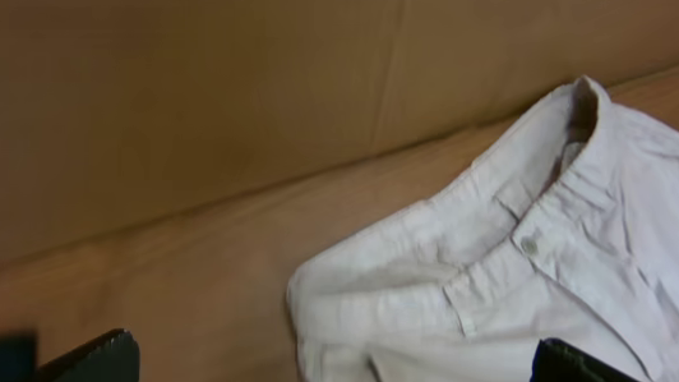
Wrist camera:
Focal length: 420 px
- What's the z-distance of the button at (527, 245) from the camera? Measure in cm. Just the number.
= 41.8
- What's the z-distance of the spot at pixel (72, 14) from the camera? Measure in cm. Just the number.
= 19.2
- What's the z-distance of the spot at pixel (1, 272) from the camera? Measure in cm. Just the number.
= 39.7
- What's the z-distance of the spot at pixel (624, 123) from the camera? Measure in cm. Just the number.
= 46.0
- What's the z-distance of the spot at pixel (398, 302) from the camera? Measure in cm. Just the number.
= 39.4
